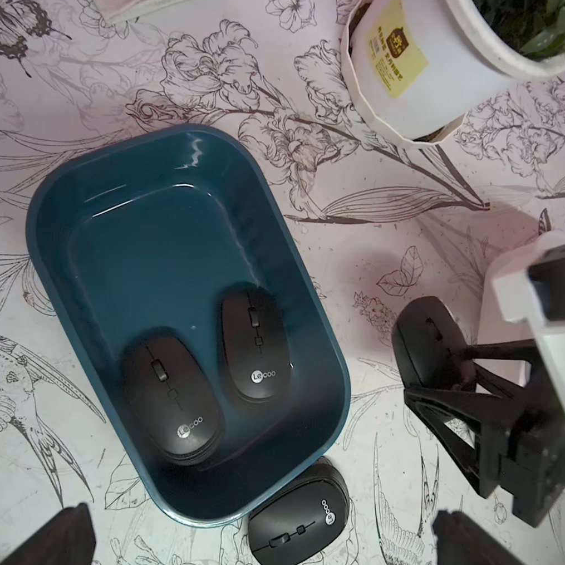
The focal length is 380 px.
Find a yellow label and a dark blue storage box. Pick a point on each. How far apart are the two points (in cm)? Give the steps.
Yellow label: pixel (399, 59), depth ≈ 32.8 cm
Dark blue storage box: pixel (155, 220), depth ≈ 31.1 cm
Offset in the image plane ≈ 25.0 cm
Depth offset = 32.8 − 31.1 = 1.7 cm
Straight-line distance = √(offset in the image plane² + depth offset²) = √(25.0² + 1.7²) = 25.1 cm
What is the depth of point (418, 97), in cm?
34.5
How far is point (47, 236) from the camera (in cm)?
24.8
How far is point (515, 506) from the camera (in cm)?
22.7
